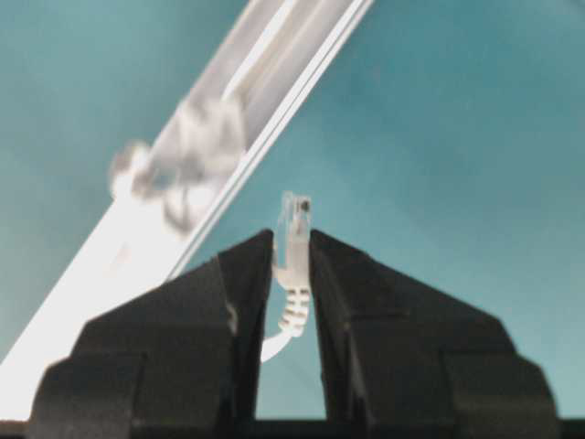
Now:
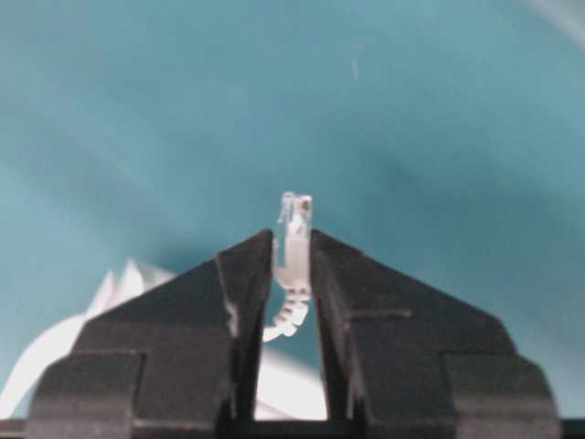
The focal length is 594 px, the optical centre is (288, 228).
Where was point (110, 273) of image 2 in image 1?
out of view
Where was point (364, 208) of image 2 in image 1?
out of view
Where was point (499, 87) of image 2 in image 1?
out of view
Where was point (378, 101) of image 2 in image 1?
out of view
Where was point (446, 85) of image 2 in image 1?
out of view
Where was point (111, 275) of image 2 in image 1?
out of view
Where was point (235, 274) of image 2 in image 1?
on the gripper
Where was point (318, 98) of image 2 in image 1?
out of view
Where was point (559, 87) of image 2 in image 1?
out of view
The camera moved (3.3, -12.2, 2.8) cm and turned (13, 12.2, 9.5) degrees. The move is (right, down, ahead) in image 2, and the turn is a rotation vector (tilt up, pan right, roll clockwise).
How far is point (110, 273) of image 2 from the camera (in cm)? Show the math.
Same point in image 1: out of view, so can't triangulate
Estimated depth ≈ 22.2 cm
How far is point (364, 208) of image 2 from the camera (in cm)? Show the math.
Same point in image 1: out of view, so can't triangulate
Estimated depth ≈ 24.1 cm
